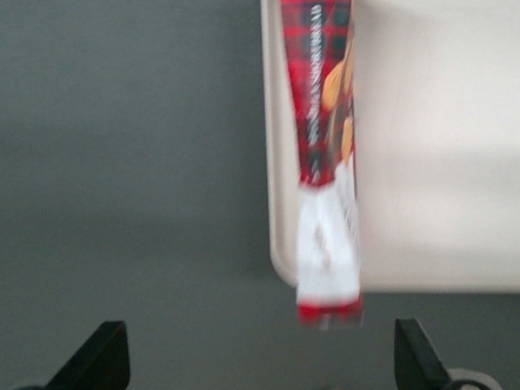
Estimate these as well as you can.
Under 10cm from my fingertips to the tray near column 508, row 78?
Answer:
No.
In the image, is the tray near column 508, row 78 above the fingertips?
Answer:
Yes.
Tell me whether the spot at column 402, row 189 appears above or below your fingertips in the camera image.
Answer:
Above.
